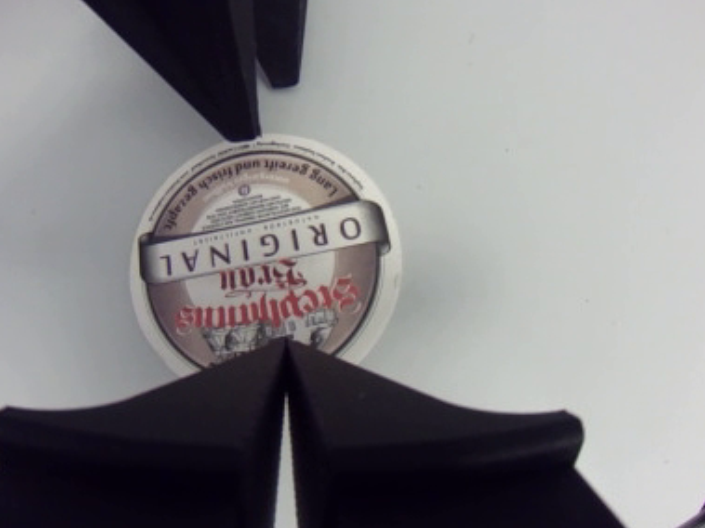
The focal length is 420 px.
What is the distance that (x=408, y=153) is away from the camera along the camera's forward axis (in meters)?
0.16

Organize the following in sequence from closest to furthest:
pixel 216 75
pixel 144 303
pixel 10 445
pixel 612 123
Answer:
1. pixel 10 445
2. pixel 216 75
3. pixel 144 303
4. pixel 612 123

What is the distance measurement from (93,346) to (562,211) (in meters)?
0.19

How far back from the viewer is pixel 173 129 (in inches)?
6.30

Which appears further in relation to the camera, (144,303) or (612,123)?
(612,123)

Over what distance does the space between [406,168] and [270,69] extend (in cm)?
6.6

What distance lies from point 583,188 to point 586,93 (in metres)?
0.05

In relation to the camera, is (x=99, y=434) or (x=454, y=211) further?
(x=454, y=211)

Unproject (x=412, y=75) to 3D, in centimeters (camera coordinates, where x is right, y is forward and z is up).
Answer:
(2.7, 16.7, 7.9)

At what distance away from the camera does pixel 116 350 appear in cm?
13.8

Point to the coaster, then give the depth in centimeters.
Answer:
(266,261), 14.4 centimeters

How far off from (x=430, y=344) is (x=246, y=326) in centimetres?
6.3

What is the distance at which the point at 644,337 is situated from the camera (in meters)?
0.14

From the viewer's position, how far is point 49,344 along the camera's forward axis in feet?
0.45

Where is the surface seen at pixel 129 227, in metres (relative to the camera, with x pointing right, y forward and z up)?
(-0.087, 0.149, 0.014)

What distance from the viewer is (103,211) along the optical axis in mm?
151

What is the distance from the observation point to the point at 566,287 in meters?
0.15

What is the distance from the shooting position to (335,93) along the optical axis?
0.538 feet
